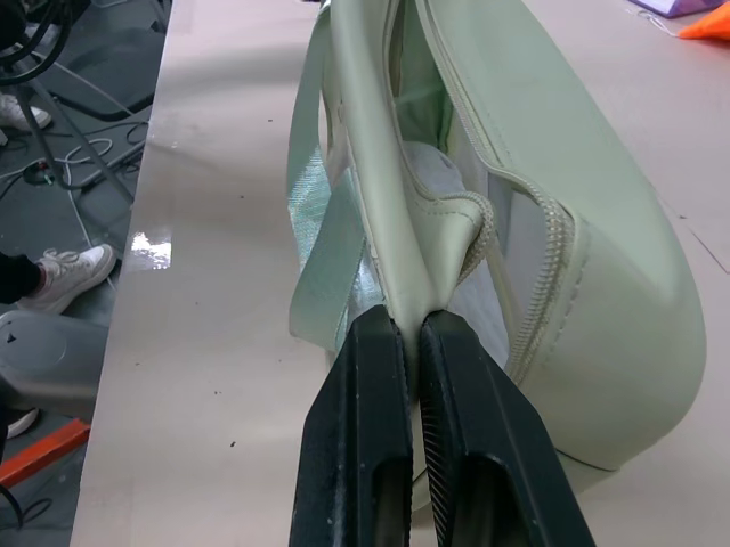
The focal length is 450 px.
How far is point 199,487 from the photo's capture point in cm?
20.9

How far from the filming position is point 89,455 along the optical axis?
0.213 metres

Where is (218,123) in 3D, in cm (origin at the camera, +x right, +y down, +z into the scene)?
(-12.2, -12.8, 38.1)

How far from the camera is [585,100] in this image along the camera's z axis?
0.135 meters

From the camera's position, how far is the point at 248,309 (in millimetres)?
268

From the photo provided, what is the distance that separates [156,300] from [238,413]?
0.300ft

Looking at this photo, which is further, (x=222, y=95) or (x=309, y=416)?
(x=222, y=95)

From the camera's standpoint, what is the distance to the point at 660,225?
0.331ft

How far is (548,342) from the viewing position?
0.095m

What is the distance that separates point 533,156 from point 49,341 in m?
0.439

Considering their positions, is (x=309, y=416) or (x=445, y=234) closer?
(x=309, y=416)

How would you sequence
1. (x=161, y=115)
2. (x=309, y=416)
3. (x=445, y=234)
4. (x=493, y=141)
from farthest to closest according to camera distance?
(x=161, y=115) → (x=493, y=141) → (x=445, y=234) → (x=309, y=416)

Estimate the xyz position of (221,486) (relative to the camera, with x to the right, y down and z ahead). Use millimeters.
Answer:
(-65, 99, 209)

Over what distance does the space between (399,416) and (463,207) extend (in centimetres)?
5.3

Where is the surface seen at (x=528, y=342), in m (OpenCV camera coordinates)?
(0.036, 0.015, 0.096)

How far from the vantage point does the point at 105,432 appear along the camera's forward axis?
22.0 cm

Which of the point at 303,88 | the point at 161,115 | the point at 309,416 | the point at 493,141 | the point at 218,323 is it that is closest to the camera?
the point at 309,416

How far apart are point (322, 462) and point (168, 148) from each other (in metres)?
0.356

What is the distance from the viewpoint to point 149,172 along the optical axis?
33.9 centimetres

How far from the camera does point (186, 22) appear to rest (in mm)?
495

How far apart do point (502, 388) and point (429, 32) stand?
0.130 metres

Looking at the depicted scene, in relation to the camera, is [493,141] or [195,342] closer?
[493,141]

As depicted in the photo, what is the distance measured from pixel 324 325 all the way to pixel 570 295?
9.1cm
